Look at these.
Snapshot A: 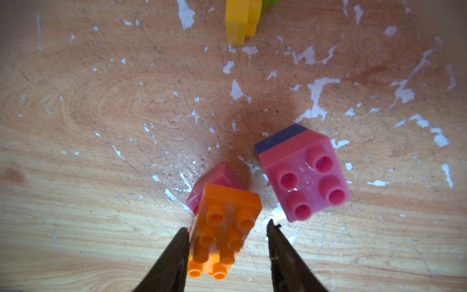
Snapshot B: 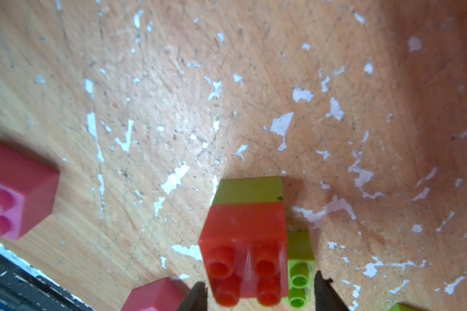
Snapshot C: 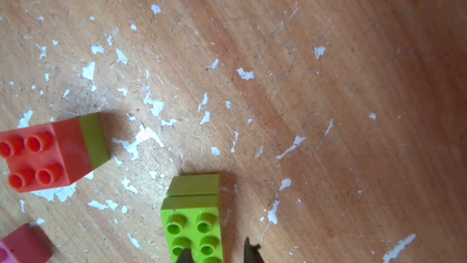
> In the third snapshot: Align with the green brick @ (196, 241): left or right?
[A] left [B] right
A
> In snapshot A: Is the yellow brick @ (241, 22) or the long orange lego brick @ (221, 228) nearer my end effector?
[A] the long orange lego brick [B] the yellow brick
A
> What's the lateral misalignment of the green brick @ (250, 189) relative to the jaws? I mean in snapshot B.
0.6 cm left
